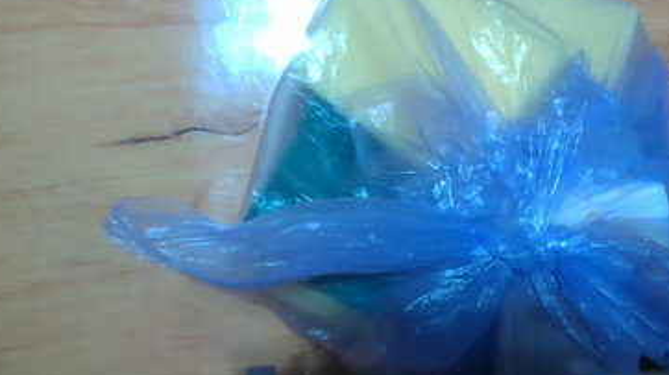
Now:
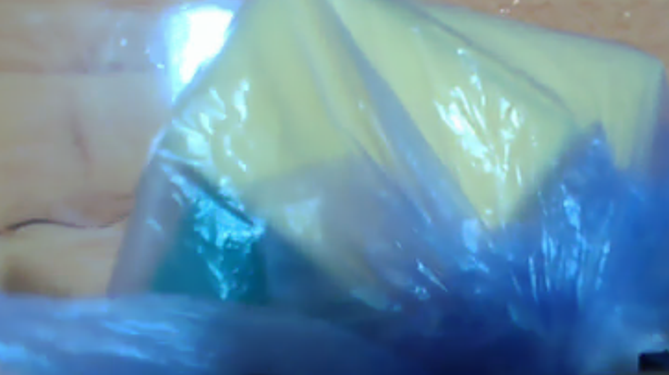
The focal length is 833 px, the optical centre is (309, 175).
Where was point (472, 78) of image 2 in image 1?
[496, 21]
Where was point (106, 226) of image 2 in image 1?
[242, 133]
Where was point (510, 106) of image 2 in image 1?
[521, 39]
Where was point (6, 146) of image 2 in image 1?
[173, 77]
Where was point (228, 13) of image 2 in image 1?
out of view
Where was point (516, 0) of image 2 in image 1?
out of view
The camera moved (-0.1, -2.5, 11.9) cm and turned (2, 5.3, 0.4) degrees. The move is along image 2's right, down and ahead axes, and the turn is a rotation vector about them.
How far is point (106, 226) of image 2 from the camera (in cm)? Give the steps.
Match in image 1: (242, 133)
Lens distortion: small
With the camera's turn undone = (242, 133) rotated by (-2, -5.3, -0.4) degrees = (164, 163)
Disparity in y = 163 - 226 = -63 px
Pixels from centre = 163 - 175 = -12 px
Depth = (focal length * move down - pixels from centre * move ahead) / disparity = (833 * (-2.5) - (-12) * 11.9) / (-63) = (-2082.5 - (-142.8)) / (-63) = -1939.7 / (-63) = 30.8 cm
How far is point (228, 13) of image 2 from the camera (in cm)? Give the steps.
Match in image 1: out of view, so can't triangulate
Estimated depth ~ 31.1 cm
